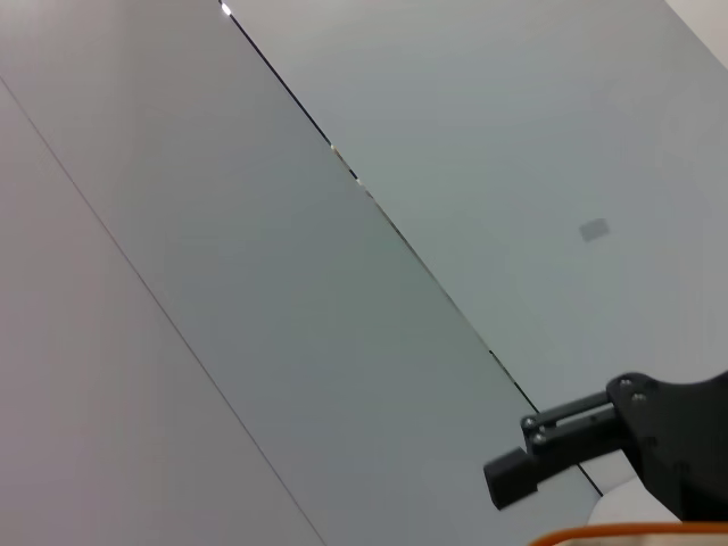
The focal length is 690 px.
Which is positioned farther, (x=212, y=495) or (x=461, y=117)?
(x=461, y=117)

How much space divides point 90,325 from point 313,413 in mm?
211

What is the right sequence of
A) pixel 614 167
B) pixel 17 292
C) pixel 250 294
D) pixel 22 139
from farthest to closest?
pixel 614 167 → pixel 250 294 → pixel 22 139 → pixel 17 292

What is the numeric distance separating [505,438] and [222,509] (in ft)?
1.325

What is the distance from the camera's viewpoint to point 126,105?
68.1 centimetres

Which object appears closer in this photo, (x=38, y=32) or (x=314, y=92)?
(x=38, y=32)

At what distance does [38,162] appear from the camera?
1.906 ft

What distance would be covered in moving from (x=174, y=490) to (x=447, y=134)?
1.776 ft

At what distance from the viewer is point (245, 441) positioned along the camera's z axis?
562 mm

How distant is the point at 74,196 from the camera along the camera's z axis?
1.923 ft

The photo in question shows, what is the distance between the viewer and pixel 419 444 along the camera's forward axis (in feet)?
2.311

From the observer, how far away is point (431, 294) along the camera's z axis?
88.5 cm

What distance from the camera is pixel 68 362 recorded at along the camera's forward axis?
498 mm

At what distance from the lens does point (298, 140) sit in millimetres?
860

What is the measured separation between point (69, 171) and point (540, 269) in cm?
53.6

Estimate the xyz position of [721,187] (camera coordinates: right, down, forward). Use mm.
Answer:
(390, -96, 748)

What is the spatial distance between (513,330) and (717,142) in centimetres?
30.9

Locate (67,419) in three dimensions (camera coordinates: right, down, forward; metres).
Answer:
(-0.195, 0.097, 0.473)

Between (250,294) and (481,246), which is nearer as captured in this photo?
(250,294)

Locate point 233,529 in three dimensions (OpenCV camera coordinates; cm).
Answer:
(-9.0, 18.5, 51.0)

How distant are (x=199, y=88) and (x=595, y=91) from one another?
440 millimetres

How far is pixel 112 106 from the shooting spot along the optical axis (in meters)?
0.667

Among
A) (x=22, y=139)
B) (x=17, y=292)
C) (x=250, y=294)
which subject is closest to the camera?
(x=17, y=292)
